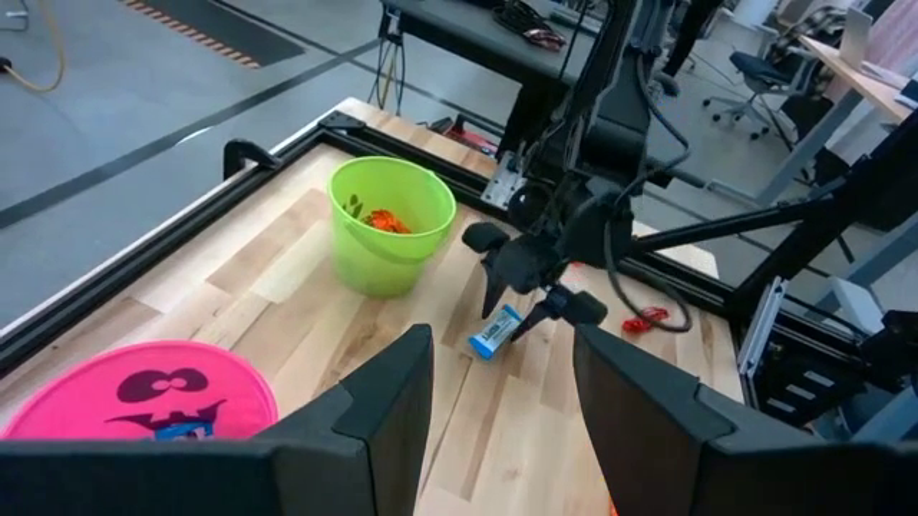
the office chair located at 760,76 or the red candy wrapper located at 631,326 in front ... The red candy wrapper
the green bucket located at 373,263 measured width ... 13.8 centimetres
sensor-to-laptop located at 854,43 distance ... 256.7 centimetres
